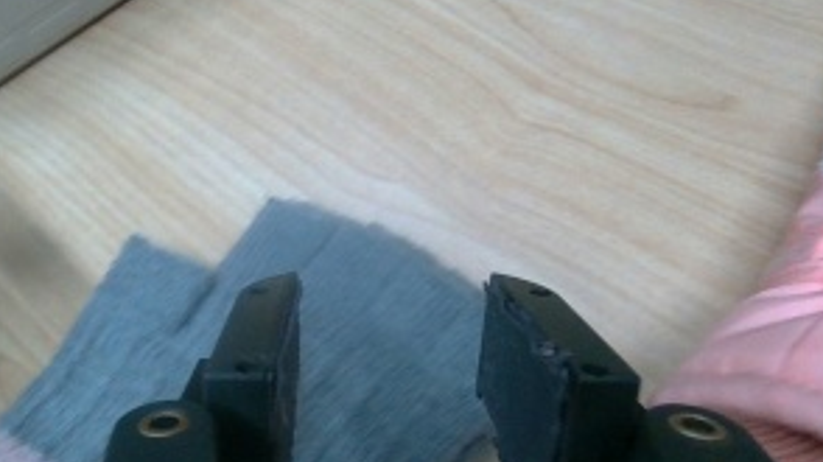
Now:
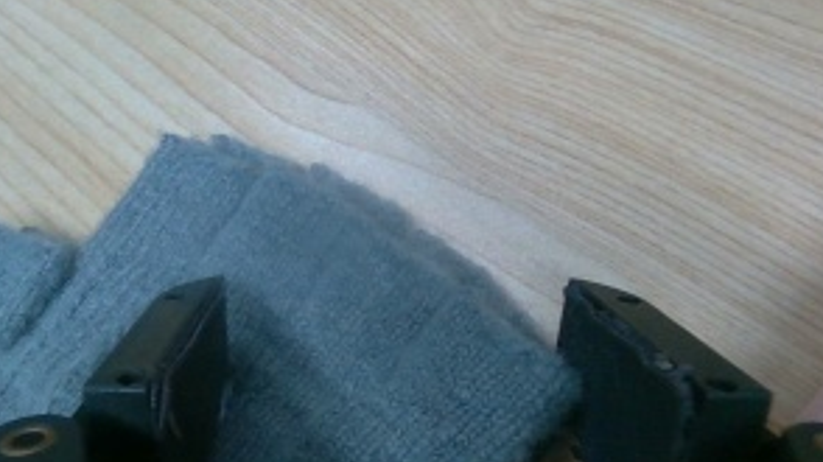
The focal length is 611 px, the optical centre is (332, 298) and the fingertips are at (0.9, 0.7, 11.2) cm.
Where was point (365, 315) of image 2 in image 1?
[417, 312]
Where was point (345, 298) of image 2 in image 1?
[403, 302]
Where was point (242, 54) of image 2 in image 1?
[314, 146]
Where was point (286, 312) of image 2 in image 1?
[363, 309]
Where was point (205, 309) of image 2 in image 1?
[290, 302]
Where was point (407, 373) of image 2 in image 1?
[437, 352]
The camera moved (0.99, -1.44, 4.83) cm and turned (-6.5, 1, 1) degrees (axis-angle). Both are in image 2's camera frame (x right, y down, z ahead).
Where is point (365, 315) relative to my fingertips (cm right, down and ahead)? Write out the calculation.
Same point in image 1: (417, 312)
Lens distortion: small
Corrected for the turn = (417, 312) rotated by (6.5, -1, -1) degrees = (406, 241)
Disparity in y = 241 - 315 = -74 px
Pixels from centre = 241 - 298 = -57 px
Depth = (focal length * move down - pixels from centre * move ahead) / disparity = (611 * (-1.44) - (-57) * 4.83) / (-74) = (-879.84 - (-275.31)) / (-74) = -604.53 / (-74) = 8.2 cm
Right of the camera = (x - centre x) * depth / focal length = (365 - 332) * 8.2 / 611 = 0.4 cm
Down from the camera = (y - centre y) * depth / focal length = (315 - 298) * 8.2 / 611 = 0.2 cm
Offset = (right, down, depth) - fingertips = (0.4, 0.2, 8.2) - (0.9, 0.7, 11.2) = (-0.5, -0.5, -3.0) cm
Would the fingertips close on that exact spot? maybe
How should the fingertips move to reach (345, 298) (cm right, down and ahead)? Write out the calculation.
Same point in image 1: (403, 302)
Lens distortion: small
Corrected for the turn = (403, 302) rotated by (6.5, -1, -1) degrees = (392, 231)
Disparity in y = 231 - 298 = -67 px
Pixels from centre = 231 - 298 = -67 px
Depth = (focal length * move down - pixels from centre * move ahead) / disparity = (611 * (-1.44) - (-67) * 4.83) / (-67) = (-879.84 - (-323.61)) / (-67) = -556.23 / (-67) = 8.3 cm
Right of the camera = (x - centre x) * depth / focal length = (345 - 332) * 8.3 / 611 = 0.2 cm
Down from the camera = (y - centre y) * depth / focal length = (298 - 298) * 8.3 / 611 = 0.0 cm
Offset = (right, down, depth) - fingertips = (0.2, 0.0, 8.3) - (0.9, 0.7, 11.2) = (-0.7, -0.7, -2.9) cm
Would the fingertips close on that exact spot? maybe
